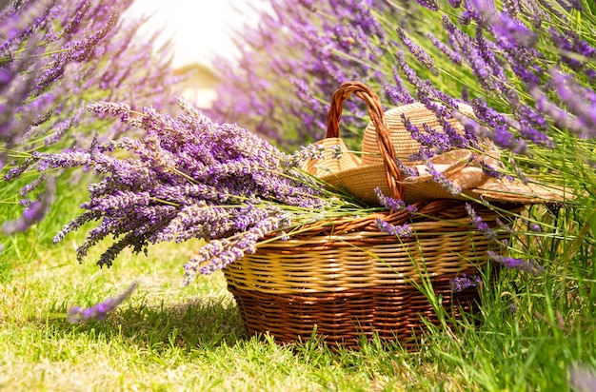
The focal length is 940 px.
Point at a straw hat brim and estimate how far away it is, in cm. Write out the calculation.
Position in the image: (436, 190)
Edges: (320, 177), (564, 194)
Apparent size = √((564 − 320)² + (194 − 177)²) = 245 px
Real size ≈ 34.8 cm
Distance = focal length × real size / apparent size = 940 × 34.8 / 245 = 133.5 cm
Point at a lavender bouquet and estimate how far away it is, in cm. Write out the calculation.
Position in the image: (189, 188)
Edges: (35, 166), (355, 205)
Apparent size = √((355 − 35)² + (205 − 166)²) = 322 px
Real size ≈ 45.7 cm
Distance = focal length × real size / apparent size = 940 × 45.7 / 322 = 133.4 cm
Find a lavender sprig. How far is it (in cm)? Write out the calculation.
Position in the image: (517, 264)
Edges: (486, 252), (544, 271)
Apparent size = √((544 − 486)² + (271 − 252)²) = 61 px
Real size ≈ 7.6 cm
Distance = focal length × real size / apparent size = 940 × 7.6 / 61 = 117.1 cm
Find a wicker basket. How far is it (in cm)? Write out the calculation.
Position in the image: (364, 269)
Edges: (238, 306), (521, 206)
Apparent size = √((521 − 238)² + (306 − 206)²) = 300 px
Real size ≈ 43.1 cm
Distance = focal length × real size / apparent size = 940 × 43.1 / 300 = 135.0 cm
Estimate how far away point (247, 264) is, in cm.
137.1
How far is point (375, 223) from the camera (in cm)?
129.3
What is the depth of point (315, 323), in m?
1.365
